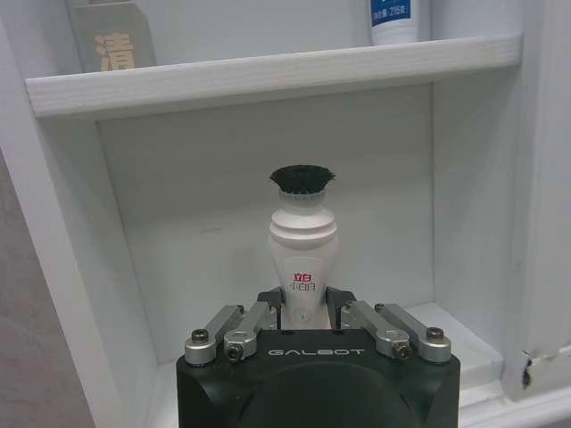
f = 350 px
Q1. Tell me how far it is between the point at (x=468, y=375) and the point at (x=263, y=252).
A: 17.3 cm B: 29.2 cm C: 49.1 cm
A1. A

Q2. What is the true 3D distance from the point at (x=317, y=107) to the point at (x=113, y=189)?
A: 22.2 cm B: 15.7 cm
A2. B

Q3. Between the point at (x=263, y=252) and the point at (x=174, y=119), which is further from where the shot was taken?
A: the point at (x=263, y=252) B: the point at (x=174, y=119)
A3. A

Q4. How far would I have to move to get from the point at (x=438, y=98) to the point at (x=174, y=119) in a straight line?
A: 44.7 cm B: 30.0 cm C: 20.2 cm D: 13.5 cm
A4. C

